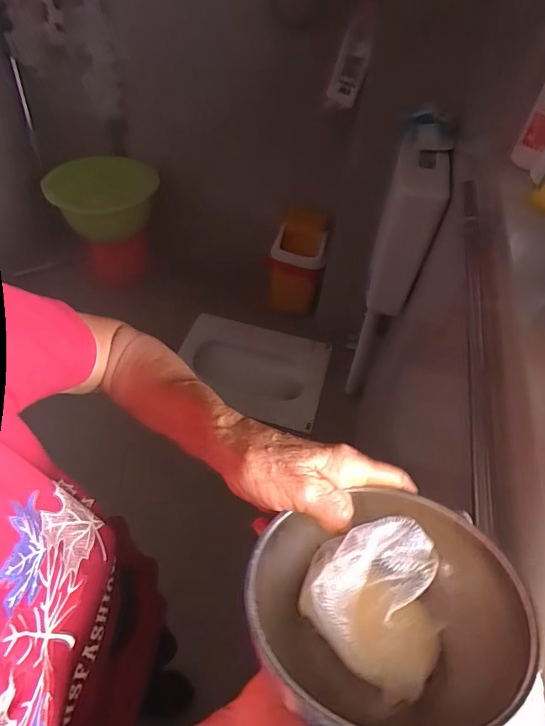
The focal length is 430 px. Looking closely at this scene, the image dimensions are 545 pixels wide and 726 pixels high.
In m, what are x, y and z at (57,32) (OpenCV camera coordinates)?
(-0.716, -1.101, 1.446)

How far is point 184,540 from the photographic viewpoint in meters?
0.648

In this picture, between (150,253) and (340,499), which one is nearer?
(340,499)

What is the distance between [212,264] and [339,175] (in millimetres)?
708

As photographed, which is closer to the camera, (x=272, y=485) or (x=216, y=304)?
(x=272, y=485)

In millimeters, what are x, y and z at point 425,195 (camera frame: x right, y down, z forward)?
(321, -352, 909)

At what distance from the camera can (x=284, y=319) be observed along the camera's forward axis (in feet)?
6.558

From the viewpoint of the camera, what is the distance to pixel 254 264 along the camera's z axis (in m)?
1.910

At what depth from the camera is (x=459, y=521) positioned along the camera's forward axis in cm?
24.9

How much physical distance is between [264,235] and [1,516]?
1.682m

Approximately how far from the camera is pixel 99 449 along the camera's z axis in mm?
653

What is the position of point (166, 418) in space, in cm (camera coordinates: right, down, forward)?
(-8.0, 4.2, 32.9)

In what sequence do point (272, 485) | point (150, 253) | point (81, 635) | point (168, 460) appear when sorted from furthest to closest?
point (150, 253) → point (168, 460) → point (81, 635) → point (272, 485)

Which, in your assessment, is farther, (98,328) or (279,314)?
(279,314)

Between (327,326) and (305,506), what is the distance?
1721 millimetres

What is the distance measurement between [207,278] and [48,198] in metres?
0.739

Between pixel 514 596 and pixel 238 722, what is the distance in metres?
0.170

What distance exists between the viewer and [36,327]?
32.2 centimetres

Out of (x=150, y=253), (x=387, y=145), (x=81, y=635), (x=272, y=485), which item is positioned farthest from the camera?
(x=150, y=253)

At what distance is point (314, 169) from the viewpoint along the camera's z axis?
5.456 feet

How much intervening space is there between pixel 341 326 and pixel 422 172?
3.312ft

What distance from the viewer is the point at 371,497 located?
0.273 meters

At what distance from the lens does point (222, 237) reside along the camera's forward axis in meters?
1.942
